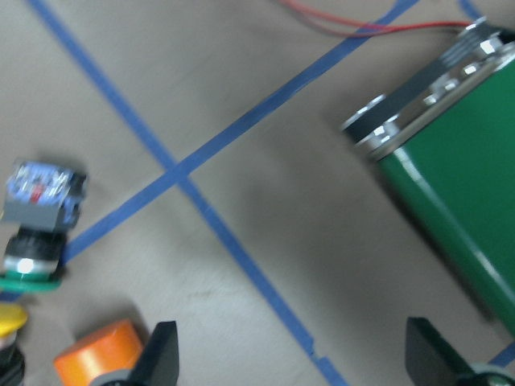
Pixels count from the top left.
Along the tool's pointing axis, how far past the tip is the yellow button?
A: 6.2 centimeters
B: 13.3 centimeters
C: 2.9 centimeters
A
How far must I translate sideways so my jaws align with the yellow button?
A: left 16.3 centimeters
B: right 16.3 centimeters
A
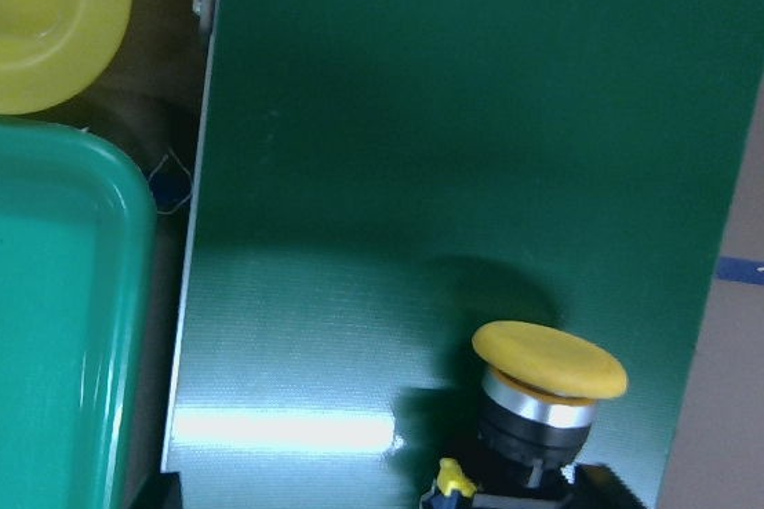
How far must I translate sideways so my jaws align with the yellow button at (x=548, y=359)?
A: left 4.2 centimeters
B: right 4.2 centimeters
B
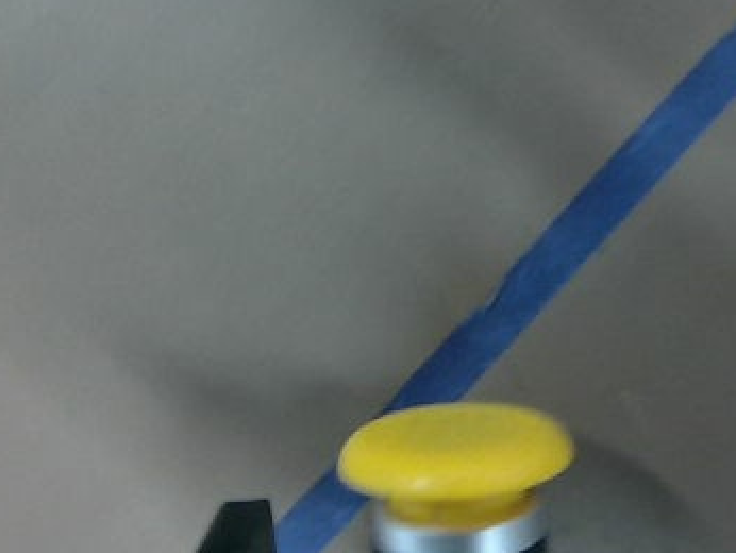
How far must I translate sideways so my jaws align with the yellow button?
left 1.8 centimeters
